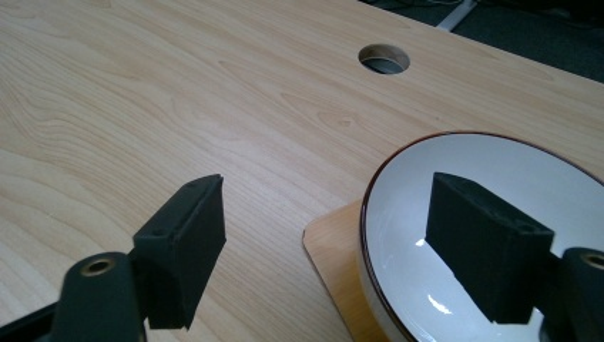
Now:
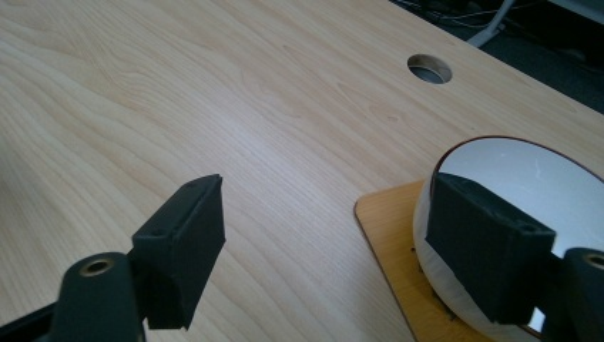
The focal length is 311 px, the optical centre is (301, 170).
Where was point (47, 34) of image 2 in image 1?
out of view
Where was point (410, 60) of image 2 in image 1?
[363, 53]
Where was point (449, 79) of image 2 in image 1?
[407, 66]
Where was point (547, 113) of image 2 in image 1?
[521, 86]
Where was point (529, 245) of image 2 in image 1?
on the gripper
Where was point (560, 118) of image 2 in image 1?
[536, 90]
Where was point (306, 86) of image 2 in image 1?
[245, 102]
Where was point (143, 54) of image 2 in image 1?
[63, 98]
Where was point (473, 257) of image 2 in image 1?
on the gripper
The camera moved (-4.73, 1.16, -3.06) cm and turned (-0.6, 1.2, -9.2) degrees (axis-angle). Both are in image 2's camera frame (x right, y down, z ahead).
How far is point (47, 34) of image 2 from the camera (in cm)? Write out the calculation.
Same point in image 1: out of view, so can't triangulate
Depth ≈ 28.6 cm
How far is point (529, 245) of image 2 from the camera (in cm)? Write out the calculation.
Same point in image 1: it moves with the camera, so can't triangulate
Depth ≈ 6.7 cm
